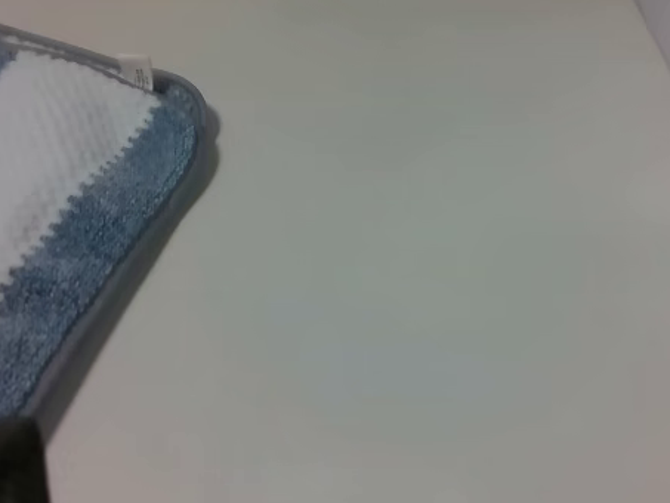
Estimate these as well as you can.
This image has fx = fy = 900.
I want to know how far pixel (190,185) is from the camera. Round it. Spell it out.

fifty centimetres

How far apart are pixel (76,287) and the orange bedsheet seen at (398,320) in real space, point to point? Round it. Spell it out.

not in frame

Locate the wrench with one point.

wrench not visible

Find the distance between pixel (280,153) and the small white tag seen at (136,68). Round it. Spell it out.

nine centimetres

